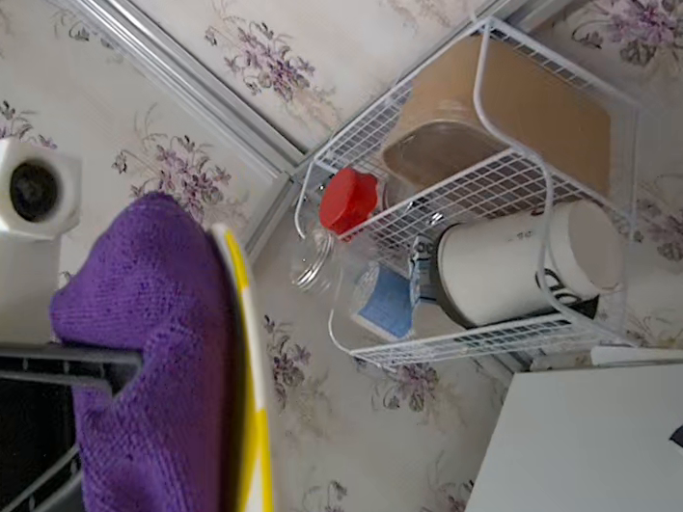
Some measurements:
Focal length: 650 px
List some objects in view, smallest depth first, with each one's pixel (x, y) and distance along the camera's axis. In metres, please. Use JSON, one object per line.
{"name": "white wire rack", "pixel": [514, 180], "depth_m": 0.479}
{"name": "brown cardboard box", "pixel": [438, 134], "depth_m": 0.481}
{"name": "white mug", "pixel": [486, 272], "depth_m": 0.484}

